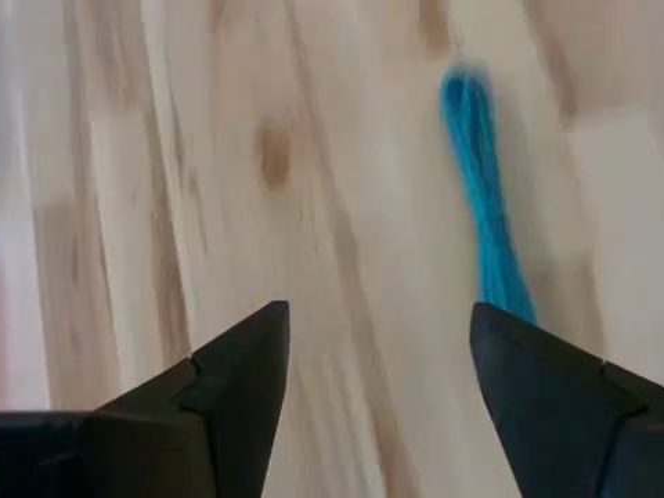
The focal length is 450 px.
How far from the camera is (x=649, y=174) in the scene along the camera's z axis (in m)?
0.227

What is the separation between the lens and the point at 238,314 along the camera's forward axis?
0.246 metres

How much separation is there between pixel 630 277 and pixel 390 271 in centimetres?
12.0

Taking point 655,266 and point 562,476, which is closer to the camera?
point 562,476

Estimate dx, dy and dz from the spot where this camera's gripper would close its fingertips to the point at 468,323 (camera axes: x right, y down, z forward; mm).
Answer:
(58, 18, 120)

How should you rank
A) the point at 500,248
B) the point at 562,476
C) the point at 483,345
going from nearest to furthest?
the point at 562,476 → the point at 483,345 → the point at 500,248

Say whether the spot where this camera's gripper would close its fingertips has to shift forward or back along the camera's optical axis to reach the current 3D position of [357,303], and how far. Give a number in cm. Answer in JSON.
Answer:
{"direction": "forward", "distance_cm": 12.9}

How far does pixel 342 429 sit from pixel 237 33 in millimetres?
235

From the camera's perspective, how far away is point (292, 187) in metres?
0.252

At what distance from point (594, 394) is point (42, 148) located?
0.317m

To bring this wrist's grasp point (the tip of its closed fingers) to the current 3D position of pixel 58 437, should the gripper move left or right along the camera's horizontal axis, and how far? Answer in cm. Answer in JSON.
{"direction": "left", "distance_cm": 3.3}

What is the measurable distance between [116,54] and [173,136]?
6.9 centimetres

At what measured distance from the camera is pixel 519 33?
247 mm

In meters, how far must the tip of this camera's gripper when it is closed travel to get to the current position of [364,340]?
0.129

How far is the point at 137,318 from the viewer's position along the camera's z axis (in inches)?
10.00

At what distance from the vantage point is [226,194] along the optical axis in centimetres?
25.7

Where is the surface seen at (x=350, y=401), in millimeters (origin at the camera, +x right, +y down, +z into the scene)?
(10, 79, 232)

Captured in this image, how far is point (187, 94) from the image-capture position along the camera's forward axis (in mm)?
270

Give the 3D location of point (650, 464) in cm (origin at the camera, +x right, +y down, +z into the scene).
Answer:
(3.8, 2.5, 5.1)

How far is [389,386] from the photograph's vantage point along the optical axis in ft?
0.754

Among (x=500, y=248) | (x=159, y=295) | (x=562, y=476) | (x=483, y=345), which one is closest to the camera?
(x=562, y=476)

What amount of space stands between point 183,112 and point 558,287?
0.232 metres

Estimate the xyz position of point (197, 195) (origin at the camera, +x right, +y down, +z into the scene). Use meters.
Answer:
(-0.078, -0.031, 0.260)

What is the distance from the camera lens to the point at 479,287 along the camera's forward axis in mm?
231

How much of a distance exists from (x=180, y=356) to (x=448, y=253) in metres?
0.156

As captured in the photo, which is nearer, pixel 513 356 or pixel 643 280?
pixel 513 356
